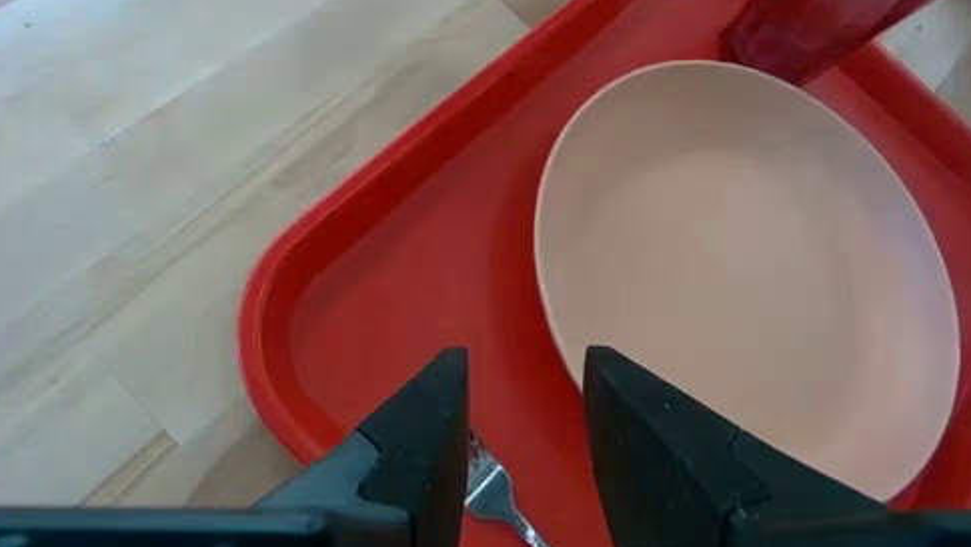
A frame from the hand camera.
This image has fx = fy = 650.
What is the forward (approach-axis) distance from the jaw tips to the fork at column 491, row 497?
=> About 0.147 m.
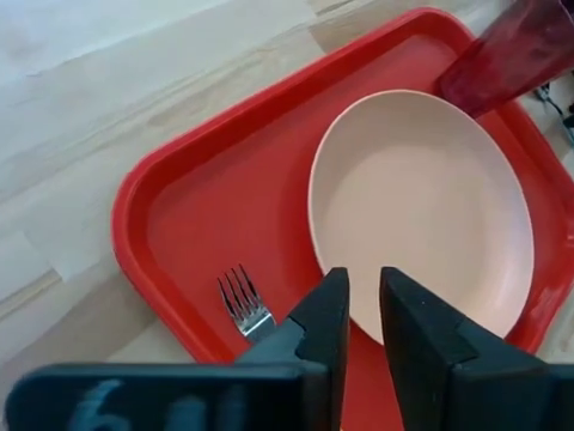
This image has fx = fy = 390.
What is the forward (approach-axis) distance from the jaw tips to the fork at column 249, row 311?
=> About 0.156 m.
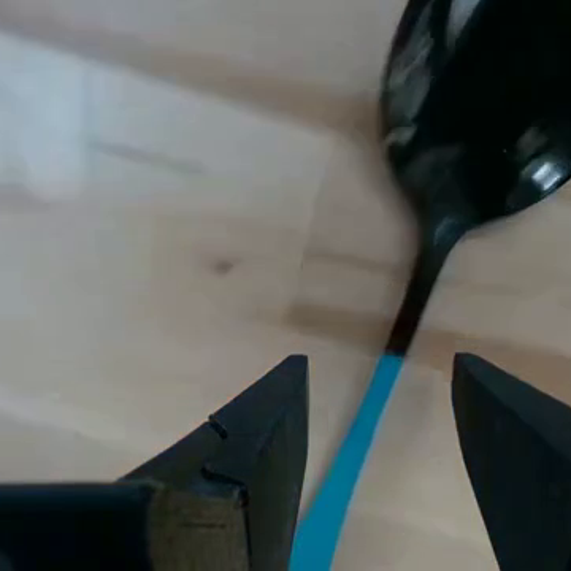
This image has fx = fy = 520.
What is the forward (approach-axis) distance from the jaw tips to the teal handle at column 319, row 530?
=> About 0.008 m.
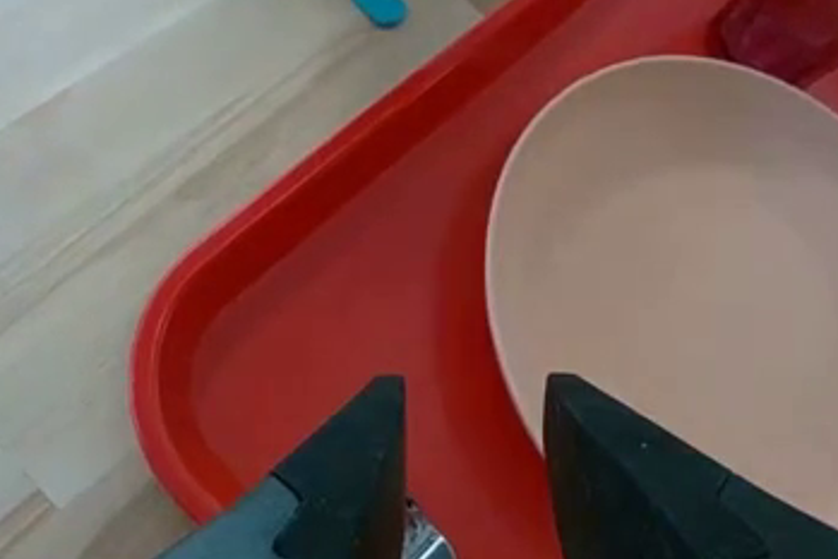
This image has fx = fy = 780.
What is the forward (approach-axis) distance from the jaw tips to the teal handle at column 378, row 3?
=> About 0.313 m.
